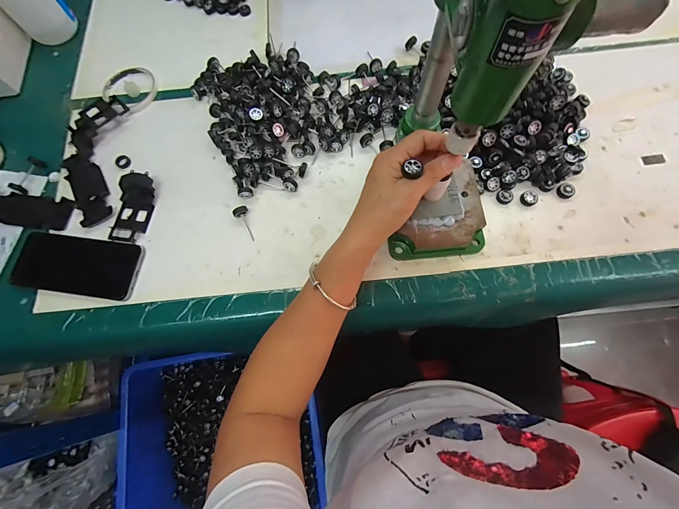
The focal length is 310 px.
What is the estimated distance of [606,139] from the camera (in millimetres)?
428

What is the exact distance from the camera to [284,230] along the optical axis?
40.7 centimetres

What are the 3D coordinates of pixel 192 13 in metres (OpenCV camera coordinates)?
(-0.254, -0.416, 0.538)

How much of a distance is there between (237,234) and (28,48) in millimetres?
504

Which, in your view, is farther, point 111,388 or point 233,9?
point 111,388

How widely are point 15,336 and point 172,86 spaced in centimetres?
41.4

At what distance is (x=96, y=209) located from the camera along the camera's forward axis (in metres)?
0.422

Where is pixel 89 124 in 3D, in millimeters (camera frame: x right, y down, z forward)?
(-360, -186, 444)

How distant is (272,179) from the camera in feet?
1.400

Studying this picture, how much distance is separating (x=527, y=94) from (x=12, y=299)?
0.716m

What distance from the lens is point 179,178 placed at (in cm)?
43.7

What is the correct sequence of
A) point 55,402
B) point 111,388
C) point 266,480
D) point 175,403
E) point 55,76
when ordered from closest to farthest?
point 266,480 → point 55,76 → point 55,402 → point 111,388 → point 175,403

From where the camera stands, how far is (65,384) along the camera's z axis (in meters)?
0.639

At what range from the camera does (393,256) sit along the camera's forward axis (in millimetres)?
391

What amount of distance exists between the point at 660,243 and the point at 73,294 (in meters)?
0.735

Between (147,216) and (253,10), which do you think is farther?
(253,10)

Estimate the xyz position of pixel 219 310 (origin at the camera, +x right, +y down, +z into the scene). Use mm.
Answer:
(-150, 69, 381)

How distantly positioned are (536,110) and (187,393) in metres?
1.018

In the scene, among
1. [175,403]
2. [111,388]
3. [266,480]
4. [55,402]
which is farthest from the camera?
[175,403]

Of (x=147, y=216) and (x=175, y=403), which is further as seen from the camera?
(x=175, y=403)

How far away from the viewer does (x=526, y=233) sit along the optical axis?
15.51 inches

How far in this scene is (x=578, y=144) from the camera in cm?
41.5

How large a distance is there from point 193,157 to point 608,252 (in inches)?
22.16
